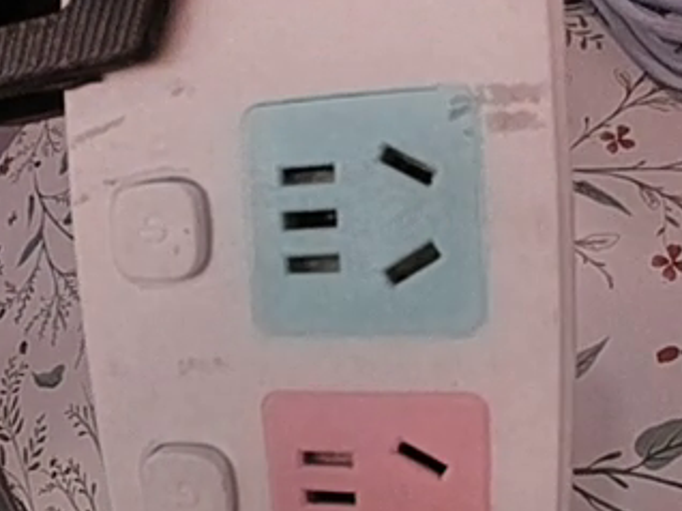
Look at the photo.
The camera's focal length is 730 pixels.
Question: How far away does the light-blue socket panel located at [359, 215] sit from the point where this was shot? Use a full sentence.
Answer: Relative to the camera, the light-blue socket panel located at [359, 215] sits at a depth of 10.0 centimetres.

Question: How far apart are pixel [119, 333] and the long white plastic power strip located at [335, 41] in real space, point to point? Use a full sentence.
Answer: The distance from pixel [119, 333] to the long white plastic power strip located at [335, 41] is 5.5 centimetres.

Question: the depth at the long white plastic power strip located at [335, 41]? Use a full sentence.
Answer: The range from the camera to the long white plastic power strip located at [335, 41] is 9.9 centimetres.

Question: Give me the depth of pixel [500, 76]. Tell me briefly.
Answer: Pixel [500, 76] appears at a camera distance of 9.4 centimetres.

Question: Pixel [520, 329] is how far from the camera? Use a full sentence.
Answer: By my estimate, pixel [520, 329] is 9.6 centimetres from the camera.

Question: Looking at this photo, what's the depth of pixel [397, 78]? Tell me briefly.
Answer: Pixel [397, 78] lies at roughly 9.7 centimetres from the camera.

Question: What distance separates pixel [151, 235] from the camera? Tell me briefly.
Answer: Pixel [151, 235] is at a depth of 10.8 centimetres.

